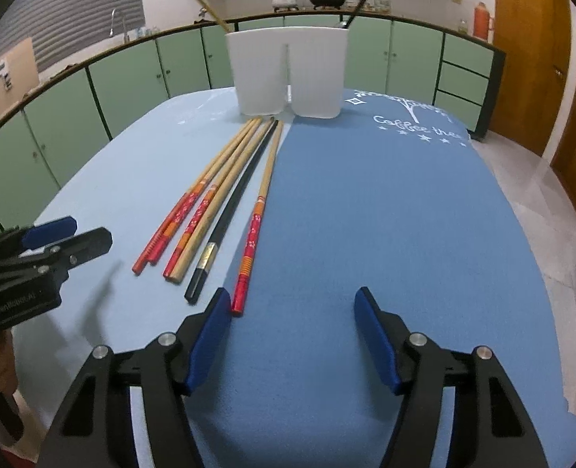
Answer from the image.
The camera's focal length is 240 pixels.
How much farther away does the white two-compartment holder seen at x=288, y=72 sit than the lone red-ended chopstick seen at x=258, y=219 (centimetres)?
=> Around 9.2 cm, I think.
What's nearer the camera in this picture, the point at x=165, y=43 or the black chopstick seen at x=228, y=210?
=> It looks like the black chopstick seen at x=228, y=210 is nearer.
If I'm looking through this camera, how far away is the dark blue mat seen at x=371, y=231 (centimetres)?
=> 15.8 cm or so.
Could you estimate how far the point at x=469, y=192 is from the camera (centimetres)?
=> Its depth is about 18.2 cm.
